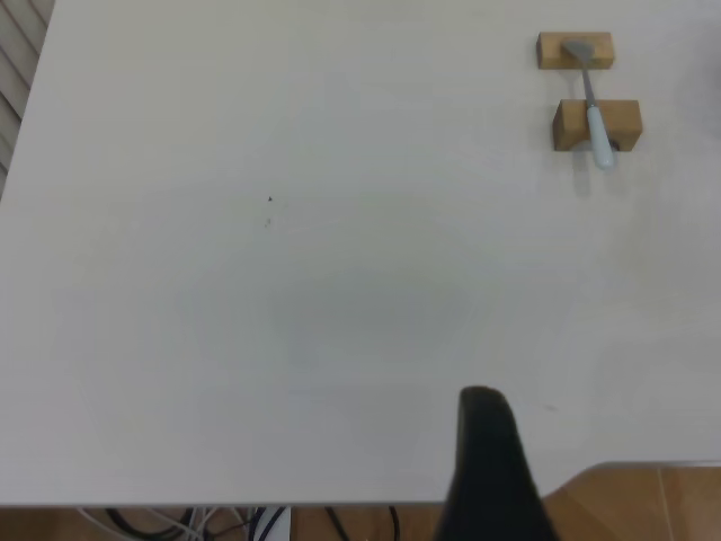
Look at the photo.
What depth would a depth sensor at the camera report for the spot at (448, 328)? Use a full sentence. The spot at (448, 328) has a depth from the camera of 19.8 inches.
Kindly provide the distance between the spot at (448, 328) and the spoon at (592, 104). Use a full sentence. A straight line from the spot at (448, 328) to the spoon at (592, 104) would be 8.4 inches long.
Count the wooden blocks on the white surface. There are two wooden blocks.
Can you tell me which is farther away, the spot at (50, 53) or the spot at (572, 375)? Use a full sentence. Of the two, the spot at (50, 53) and the spot at (572, 375), the farther is the spot at (50, 53).
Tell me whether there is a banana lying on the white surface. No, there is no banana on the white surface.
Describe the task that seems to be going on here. The gripper seems to be getting ready to pick up the utensil with the pale handle.
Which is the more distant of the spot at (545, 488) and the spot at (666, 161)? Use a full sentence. Seen from the camera, of the spot at (545, 488) and the spot at (666, 161) the further one is the spot at (666, 161).
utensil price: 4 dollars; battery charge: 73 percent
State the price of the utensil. The utensil's price is 4 dollars.
